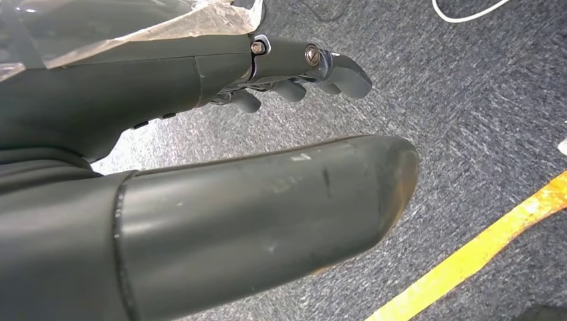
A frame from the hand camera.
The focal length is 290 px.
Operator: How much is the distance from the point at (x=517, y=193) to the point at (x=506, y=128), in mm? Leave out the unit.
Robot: 120
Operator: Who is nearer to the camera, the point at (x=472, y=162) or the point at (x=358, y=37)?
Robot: point at (x=472, y=162)
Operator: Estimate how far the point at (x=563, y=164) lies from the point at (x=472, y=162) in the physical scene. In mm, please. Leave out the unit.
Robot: 124
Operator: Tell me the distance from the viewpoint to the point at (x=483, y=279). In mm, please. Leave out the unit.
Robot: 485
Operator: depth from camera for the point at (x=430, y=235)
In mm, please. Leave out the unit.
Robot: 546
